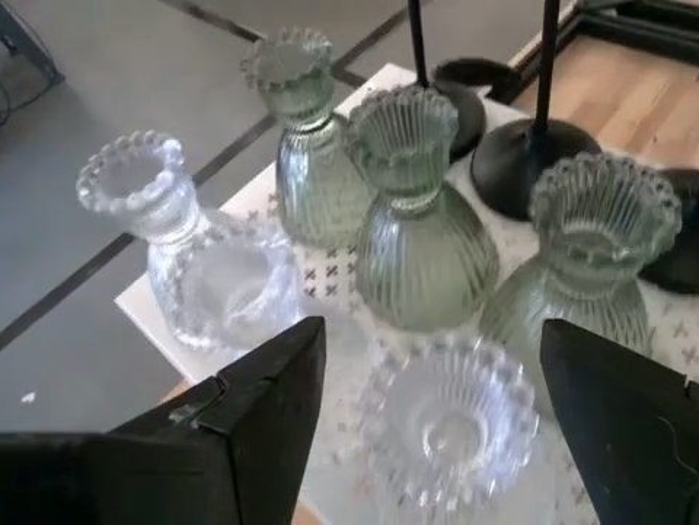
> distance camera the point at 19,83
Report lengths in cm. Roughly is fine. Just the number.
259
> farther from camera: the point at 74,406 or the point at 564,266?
point at 74,406
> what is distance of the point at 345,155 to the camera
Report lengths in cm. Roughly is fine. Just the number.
22
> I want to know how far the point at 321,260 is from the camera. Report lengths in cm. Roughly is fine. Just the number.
24
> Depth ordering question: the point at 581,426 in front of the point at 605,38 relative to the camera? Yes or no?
Yes.
